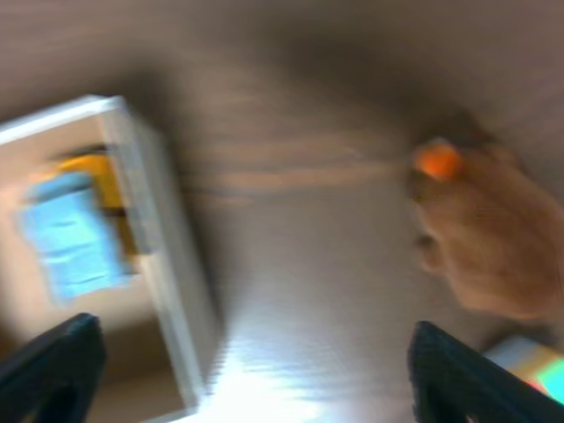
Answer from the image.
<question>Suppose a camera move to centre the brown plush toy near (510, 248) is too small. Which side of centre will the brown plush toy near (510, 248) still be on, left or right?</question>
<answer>Right</answer>
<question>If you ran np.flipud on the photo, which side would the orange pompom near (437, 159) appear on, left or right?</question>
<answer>Right</answer>
